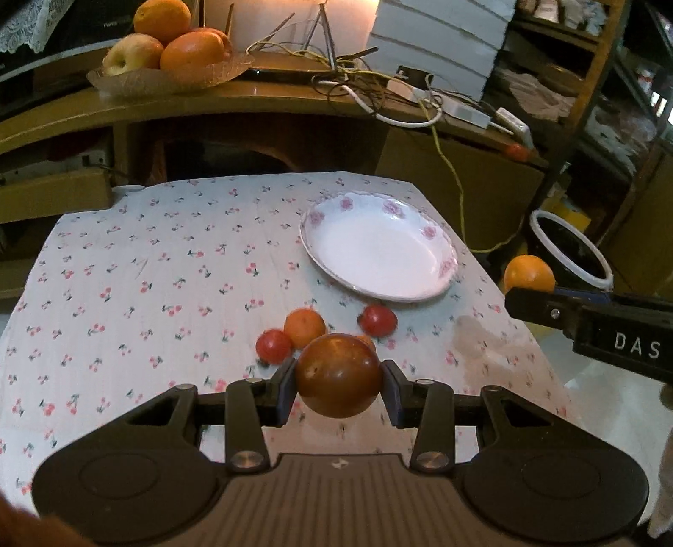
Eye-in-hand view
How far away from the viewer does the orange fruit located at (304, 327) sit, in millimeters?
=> It's about 251 mm away.
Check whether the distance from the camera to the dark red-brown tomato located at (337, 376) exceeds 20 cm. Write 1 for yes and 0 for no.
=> 0
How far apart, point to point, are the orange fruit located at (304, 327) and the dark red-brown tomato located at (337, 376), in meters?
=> Around 0.133 m, point to point.
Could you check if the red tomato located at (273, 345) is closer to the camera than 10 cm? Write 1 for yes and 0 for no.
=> 0
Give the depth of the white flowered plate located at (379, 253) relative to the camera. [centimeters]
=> Roughly 36.3 cm from the viewpoint.
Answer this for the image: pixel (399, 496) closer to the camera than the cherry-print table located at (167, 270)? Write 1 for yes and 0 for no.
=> 1
